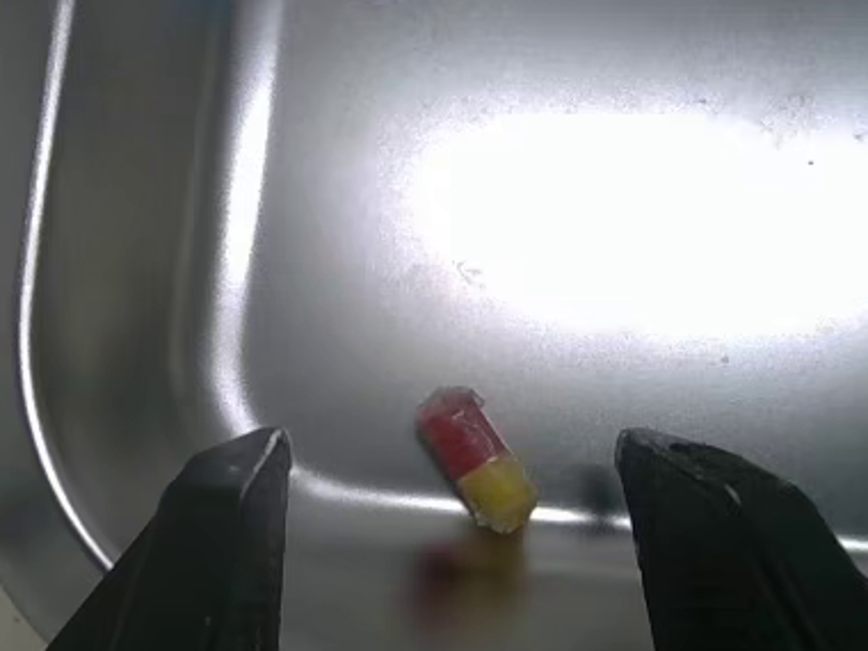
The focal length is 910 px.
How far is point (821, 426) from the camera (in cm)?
11.5
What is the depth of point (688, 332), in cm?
11.7
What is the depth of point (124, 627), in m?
0.065
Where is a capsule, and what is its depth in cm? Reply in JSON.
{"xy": [496, 489], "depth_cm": 10.8}
